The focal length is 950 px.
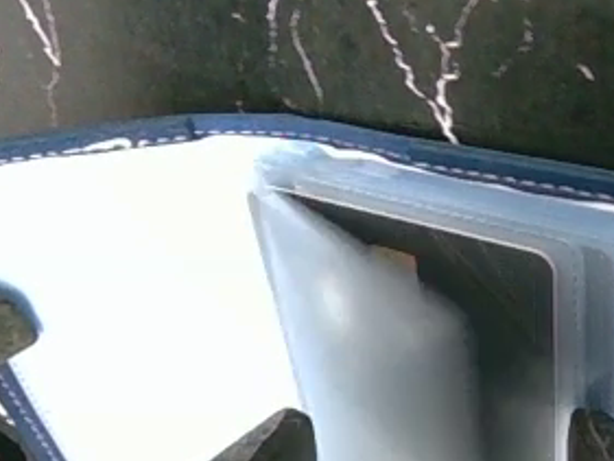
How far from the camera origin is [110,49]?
0.185m

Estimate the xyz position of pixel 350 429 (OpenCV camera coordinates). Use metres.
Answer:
(0.009, 0.038, 0.179)

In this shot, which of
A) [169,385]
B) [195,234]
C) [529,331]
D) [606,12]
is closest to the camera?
[606,12]

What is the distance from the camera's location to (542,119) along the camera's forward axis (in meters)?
0.131

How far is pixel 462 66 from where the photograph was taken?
0.136m

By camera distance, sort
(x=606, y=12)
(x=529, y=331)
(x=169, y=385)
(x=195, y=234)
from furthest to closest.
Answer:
(x=169, y=385) > (x=195, y=234) > (x=529, y=331) > (x=606, y=12)

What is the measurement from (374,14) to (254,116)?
3.4cm

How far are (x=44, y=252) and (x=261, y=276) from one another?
41 millimetres

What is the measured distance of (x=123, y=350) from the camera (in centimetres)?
19.5

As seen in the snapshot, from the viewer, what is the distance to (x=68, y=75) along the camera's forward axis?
0.198m

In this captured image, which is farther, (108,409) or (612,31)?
(108,409)

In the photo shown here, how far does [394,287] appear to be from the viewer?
154 millimetres

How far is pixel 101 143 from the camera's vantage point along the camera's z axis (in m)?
0.173

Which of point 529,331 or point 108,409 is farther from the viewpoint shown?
point 108,409

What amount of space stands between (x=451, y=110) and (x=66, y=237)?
0.259 feet

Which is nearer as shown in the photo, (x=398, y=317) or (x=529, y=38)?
(x=529, y=38)

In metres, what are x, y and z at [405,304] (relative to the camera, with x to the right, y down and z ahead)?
(0.016, 0.012, 0.154)

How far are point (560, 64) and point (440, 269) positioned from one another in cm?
3.8

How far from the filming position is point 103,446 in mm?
212

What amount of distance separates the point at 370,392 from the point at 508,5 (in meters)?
0.075

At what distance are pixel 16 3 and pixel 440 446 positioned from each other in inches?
4.56

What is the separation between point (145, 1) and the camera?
0.172 metres

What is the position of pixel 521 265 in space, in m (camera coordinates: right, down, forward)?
(0.032, 0.005, 0.137)
